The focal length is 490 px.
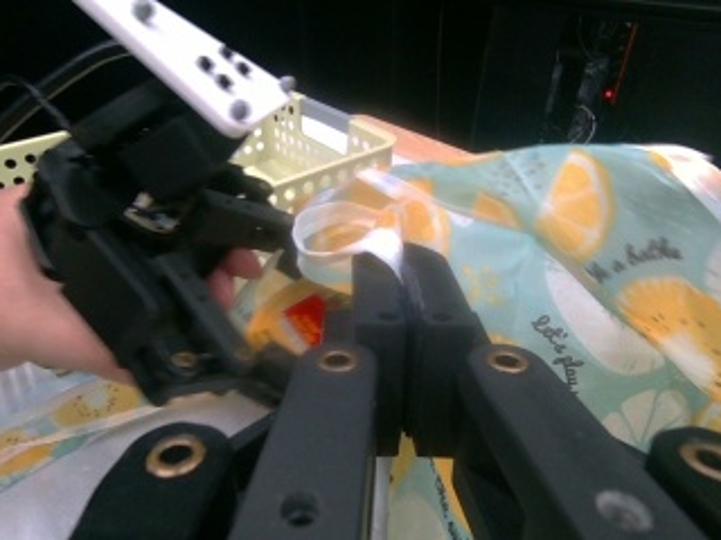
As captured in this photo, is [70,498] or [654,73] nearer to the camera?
[70,498]

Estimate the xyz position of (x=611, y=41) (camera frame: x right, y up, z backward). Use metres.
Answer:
(0.865, 0.789, -1.685)

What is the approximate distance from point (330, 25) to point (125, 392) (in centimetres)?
133.7

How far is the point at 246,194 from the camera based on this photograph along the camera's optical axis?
0.225 metres

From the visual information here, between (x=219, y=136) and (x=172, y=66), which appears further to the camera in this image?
(x=219, y=136)

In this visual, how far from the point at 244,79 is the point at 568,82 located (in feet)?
5.972

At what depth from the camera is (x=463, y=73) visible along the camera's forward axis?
135.9 centimetres

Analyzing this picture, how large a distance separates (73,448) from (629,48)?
6.439 ft

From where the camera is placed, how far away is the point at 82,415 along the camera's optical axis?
27.1cm

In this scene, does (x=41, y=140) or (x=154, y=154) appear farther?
(x=41, y=140)

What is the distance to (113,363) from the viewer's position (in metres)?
0.164

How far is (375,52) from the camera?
1.454 m

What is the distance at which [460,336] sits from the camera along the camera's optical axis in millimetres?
79

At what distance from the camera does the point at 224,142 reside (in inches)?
6.18

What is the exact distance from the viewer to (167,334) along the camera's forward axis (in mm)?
155

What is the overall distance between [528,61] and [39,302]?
1.521m

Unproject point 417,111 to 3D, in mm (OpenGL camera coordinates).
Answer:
(177, 491, -1514)

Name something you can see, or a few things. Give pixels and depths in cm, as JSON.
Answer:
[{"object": "bag", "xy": [600, 259], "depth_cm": 15.9}]
